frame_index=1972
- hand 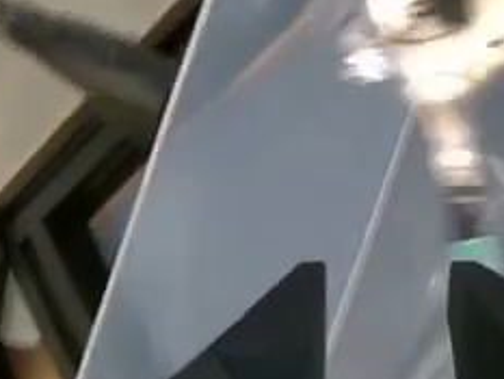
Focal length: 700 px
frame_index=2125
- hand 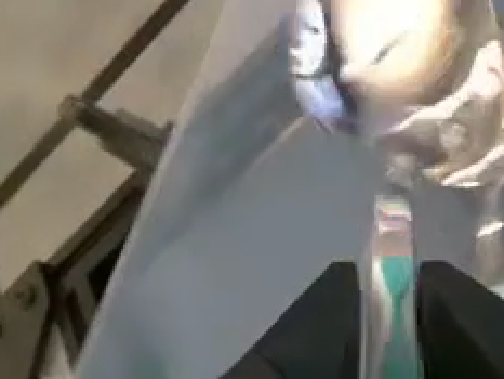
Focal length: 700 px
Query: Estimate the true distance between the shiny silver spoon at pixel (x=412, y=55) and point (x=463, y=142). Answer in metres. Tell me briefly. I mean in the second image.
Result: Close to 0.02 metres.
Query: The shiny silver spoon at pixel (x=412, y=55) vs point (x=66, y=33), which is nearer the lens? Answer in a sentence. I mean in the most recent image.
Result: The shiny silver spoon at pixel (x=412, y=55) is closer.
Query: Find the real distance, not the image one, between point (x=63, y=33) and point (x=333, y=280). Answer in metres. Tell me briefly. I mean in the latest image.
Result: Just about 1.87 metres.
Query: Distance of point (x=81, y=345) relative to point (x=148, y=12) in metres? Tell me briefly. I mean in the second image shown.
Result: 1.51 metres or so.
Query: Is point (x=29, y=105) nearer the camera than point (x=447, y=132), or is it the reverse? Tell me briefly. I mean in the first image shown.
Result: Point (x=447, y=132), by the look of it.
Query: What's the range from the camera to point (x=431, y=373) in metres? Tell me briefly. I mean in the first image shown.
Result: Approximately 0.15 metres.
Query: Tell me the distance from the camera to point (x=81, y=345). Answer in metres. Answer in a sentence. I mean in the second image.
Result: Point (x=81, y=345) sits about 0.24 metres away.
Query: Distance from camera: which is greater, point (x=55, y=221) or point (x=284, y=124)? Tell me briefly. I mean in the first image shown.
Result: point (x=55, y=221)
